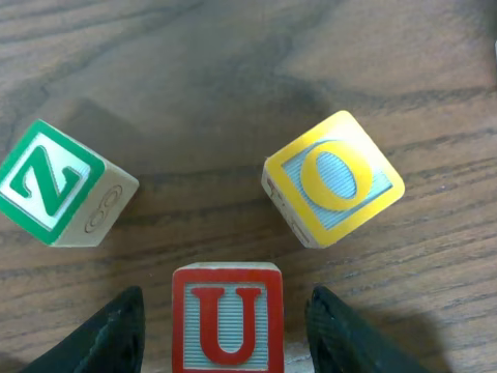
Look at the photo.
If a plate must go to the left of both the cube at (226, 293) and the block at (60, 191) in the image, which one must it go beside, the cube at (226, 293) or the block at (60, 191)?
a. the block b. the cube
a.

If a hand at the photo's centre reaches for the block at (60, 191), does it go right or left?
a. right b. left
b.

